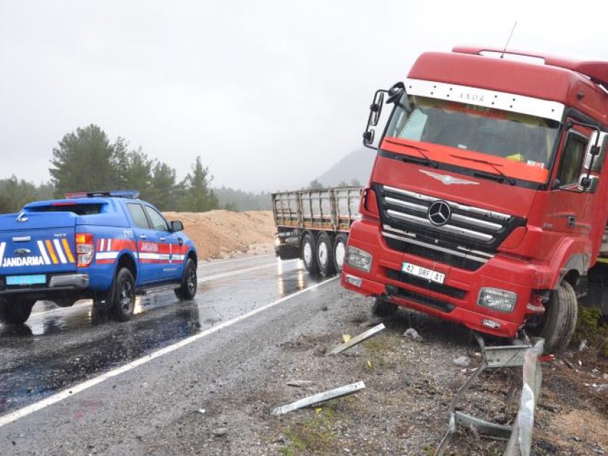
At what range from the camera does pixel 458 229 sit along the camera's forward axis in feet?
22.0

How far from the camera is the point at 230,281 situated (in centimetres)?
1583

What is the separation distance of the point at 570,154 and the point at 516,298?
5.74ft

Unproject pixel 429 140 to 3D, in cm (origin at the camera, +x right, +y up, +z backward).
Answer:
(143, 100, -717)

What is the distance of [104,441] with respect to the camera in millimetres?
4095

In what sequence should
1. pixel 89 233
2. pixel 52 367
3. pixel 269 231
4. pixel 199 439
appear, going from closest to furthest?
pixel 199 439 → pixel 52 367 → pixel 89 233 → pixel 269 231

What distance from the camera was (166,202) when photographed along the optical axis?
243 feet

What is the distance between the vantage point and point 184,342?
24.4ft

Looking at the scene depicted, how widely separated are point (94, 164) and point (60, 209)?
55.6 metres

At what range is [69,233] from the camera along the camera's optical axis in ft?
27.7

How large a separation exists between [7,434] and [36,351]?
3.04m

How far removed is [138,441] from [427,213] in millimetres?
3960

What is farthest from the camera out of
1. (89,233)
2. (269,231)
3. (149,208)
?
(269,231)

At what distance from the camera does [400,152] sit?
7.16 meters

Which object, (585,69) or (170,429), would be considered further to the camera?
(585,69)

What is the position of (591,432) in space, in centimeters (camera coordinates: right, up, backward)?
(227, -162, -489)

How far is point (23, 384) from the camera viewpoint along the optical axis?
5.70 meters

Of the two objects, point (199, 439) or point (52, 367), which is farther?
point (52, 367)

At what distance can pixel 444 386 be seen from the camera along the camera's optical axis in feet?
18.5

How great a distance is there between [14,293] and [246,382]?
14.7 feet

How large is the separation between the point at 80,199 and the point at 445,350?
19.3ft

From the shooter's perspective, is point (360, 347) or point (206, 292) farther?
point (206, 292)

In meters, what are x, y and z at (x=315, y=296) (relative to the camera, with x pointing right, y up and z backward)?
(0.21, -1.23, -11.43)
